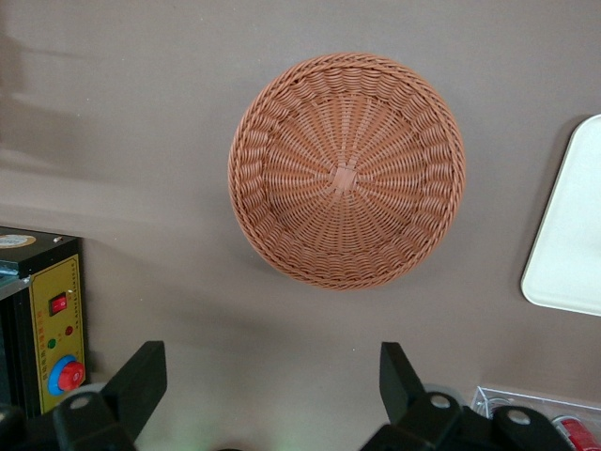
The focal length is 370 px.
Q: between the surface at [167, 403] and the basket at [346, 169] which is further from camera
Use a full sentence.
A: Of the surface at [167, 403] and the basket at [346, 169], the one farther from the camera is the surface at [167, 403].
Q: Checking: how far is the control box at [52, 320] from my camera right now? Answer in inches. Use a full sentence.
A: The control box at [52, 320] has a depth from the camera of 20.2 inches.
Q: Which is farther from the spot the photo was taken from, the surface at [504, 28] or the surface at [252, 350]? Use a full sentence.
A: In this photo, of the surface at [504, 28] and the surface at [252, 350], the more distant one is the surface at [252, 350].
